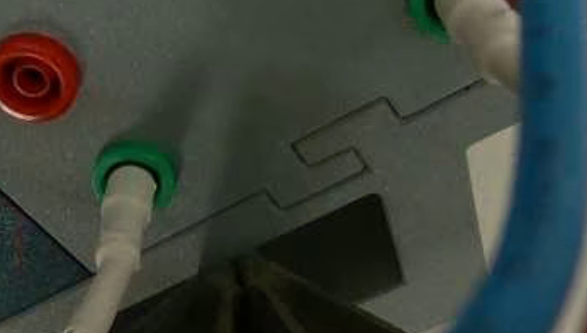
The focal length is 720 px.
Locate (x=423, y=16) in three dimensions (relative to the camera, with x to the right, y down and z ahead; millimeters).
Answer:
(17, -21, 103)

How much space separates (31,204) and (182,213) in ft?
0.087

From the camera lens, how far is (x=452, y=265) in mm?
135

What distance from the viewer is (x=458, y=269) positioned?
13.6 cm

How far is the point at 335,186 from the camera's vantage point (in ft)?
0.402

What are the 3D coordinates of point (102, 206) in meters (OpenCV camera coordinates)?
(-0.030, 0.006, 0.111)

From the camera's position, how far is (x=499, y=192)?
0.126 m

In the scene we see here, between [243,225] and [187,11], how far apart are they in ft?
0.137

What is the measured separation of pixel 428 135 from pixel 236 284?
0.039 m

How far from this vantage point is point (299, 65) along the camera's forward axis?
0.108 m

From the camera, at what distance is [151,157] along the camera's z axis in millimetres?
113

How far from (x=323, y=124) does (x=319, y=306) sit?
28 mm

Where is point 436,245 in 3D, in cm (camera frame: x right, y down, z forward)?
(2.5, 1.4, 13.2)

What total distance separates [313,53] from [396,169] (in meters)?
0.026

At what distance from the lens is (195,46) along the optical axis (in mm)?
104

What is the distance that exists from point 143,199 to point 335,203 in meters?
0.033

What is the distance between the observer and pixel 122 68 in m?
0.106

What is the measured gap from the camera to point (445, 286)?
0.139 meters
